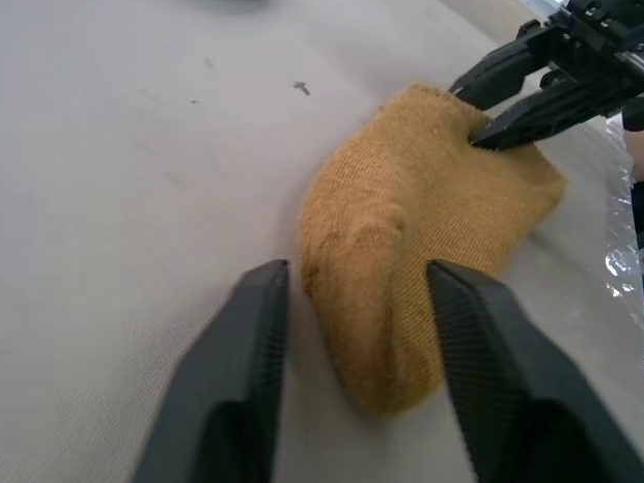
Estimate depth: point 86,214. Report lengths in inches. About 3.7 inches
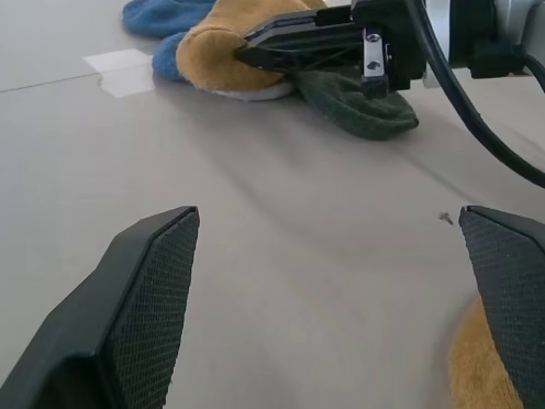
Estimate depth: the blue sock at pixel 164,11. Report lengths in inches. About 13.1 inches
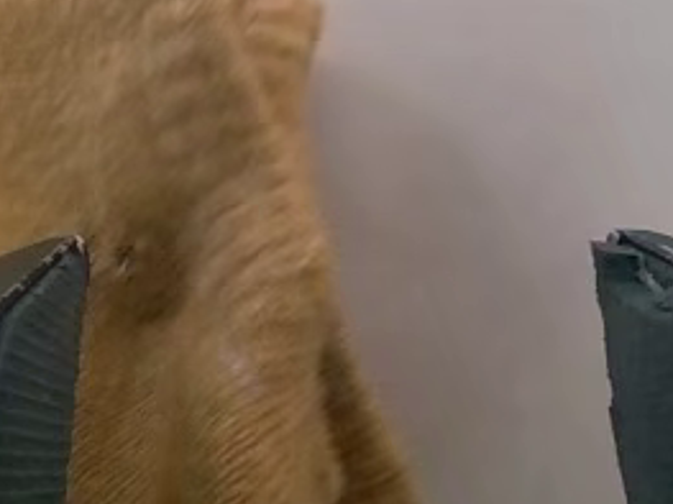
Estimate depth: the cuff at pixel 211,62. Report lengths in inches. About 4.4 inches
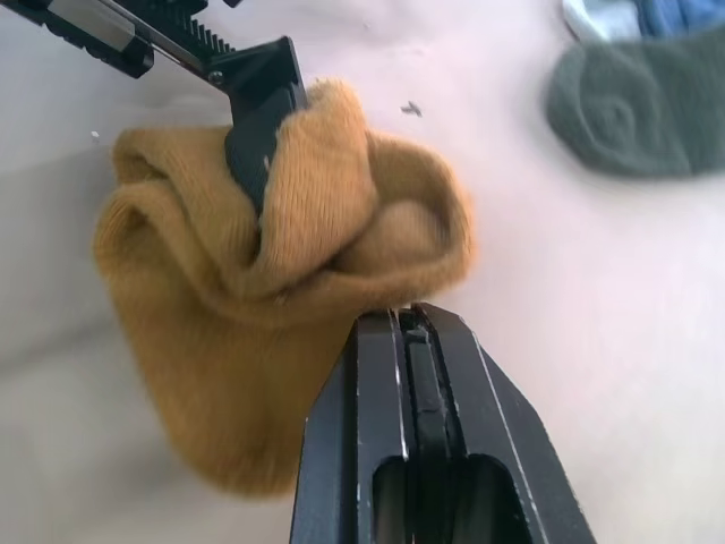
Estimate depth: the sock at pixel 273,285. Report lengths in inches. About 3.6 inches
